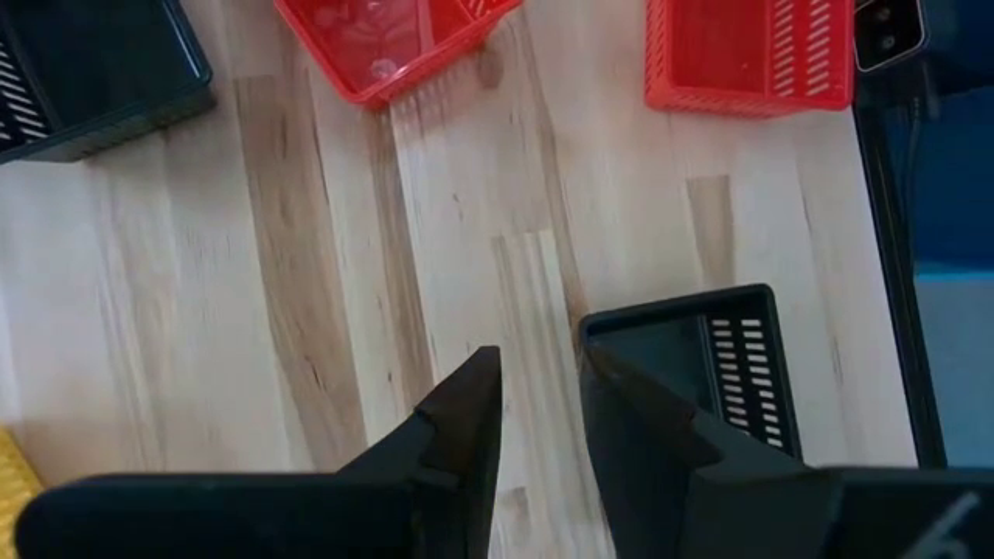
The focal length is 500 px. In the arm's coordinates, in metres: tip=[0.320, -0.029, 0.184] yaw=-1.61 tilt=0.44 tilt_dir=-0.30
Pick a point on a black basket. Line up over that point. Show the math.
Black basket: at (104, 69)
Going straight down, the gripper lands at: (480, 339)
Offset right in the image: about -0.214 m
Offset up in the image: about 0.155 m
Image right, in the arm's axes = (cos(yaw), sin(yaw)) = (cos(-1.61), sin(-1.61)) = (-0.039, -0.999)
Image up, in the arm's axes = (-sin(yaw), cos(yaw)) = (0.999, -0.039)
Move = offset right * image right + offset up * image up = -0.214 * (-0.039, -0.999) + 0.155 * (0.999, -0.039) = (0.163, 0.208) m
Target = tip + move = (0.320, -0.029) + (0.163, 0.208) = (0.483, 0.179) m
Length of the move = sqrt(0.163^2 + 0.208^2) = 0.264 m
Lined up already (within 0.02 m)? 0.264 >= 0.02, so no
